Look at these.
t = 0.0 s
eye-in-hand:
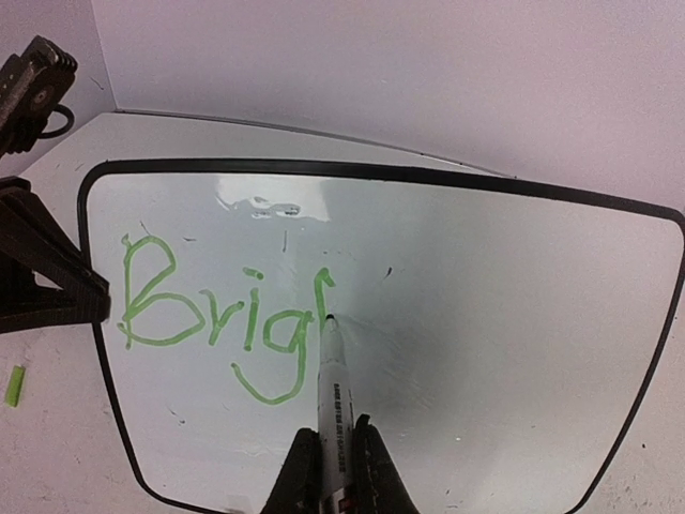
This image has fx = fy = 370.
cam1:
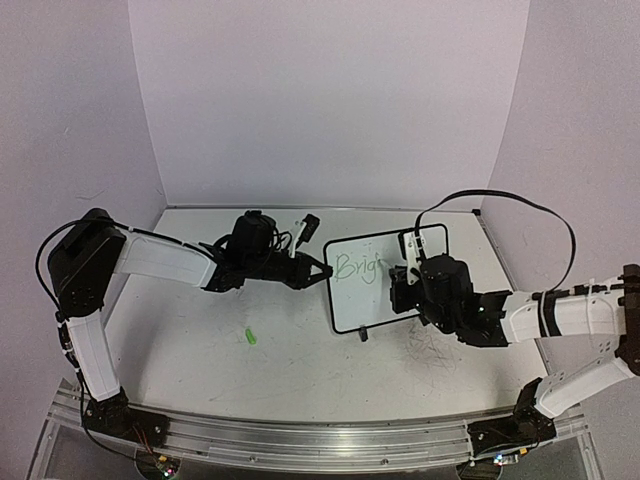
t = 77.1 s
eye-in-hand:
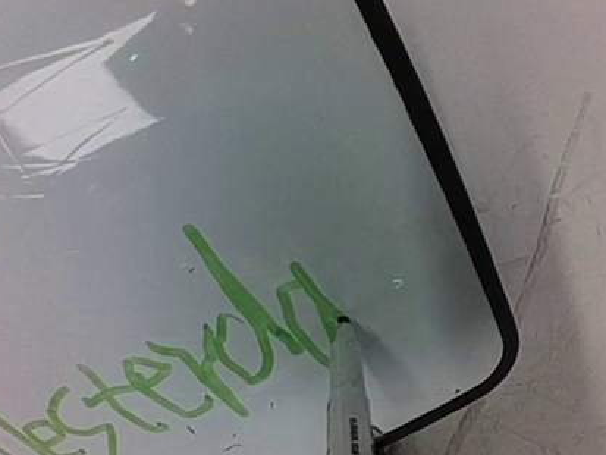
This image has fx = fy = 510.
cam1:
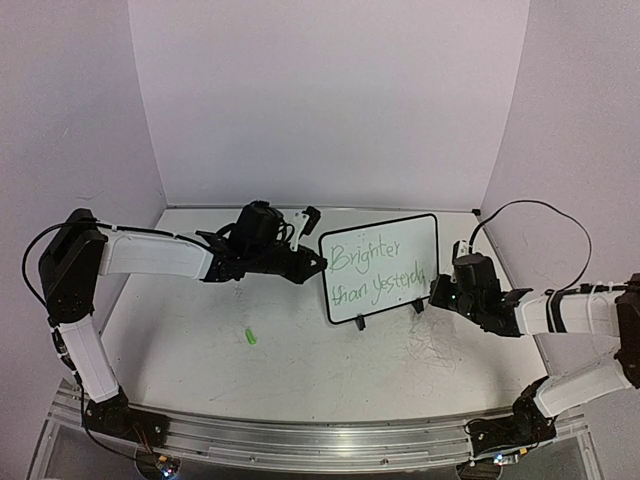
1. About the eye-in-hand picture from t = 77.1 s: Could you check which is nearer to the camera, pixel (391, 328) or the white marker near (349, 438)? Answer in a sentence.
Comparing pixel (391, 328) and the white marker near (349, 438), the smaller distance from the camera belongs to the white marker near (349, 438).
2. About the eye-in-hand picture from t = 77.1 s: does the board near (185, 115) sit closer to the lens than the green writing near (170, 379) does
yes
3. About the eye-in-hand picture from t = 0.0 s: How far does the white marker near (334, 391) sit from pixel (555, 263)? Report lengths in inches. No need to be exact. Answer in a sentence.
Going straight from pixel (555, 263) to the white marker near (334, 391) covers 4 in.
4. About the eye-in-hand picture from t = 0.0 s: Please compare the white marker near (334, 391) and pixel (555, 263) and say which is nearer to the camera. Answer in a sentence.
Between the white marker near (334, 391) and pixel (555, 263), the one that comes first in depth is the white marker near (334, 391).
